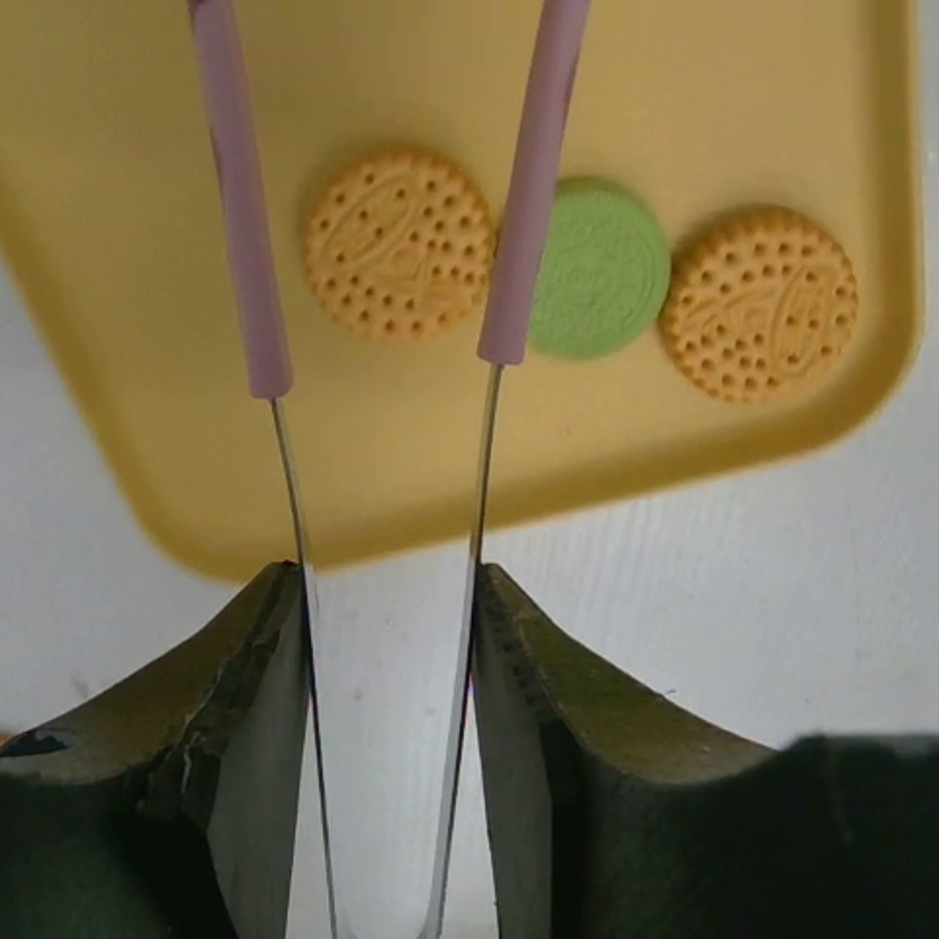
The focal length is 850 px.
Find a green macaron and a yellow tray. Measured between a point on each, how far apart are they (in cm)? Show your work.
Green macaron: at (605, 268), depth: about 21.5 cm
Yellow tray: at (744, 96), depth: about 20.2 cm
Gap in the image plane: about 4.9 cm
Depth gap = 21.5 - 20.2 = 1.3 cm
Straight-line distance = sqrt(gap in the image plane^2 + depth gap^2) = sqrt(4.9^2 + 1.3^2) = 5.1 cm
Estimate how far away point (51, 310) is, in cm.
22.9
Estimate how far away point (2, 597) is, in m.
0.287
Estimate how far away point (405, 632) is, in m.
0.286
